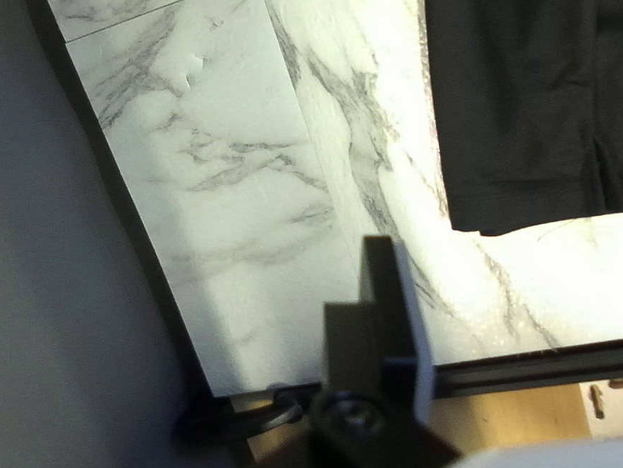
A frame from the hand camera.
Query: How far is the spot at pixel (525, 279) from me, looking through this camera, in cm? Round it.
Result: Approximately 55 cm.
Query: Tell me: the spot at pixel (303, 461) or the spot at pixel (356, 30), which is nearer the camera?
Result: The spot at pixel (303, 461).
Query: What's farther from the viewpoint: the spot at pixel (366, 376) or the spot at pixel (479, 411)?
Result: The spot at pixel (479, 411).
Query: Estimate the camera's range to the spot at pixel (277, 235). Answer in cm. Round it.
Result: Approximately 59 cm.
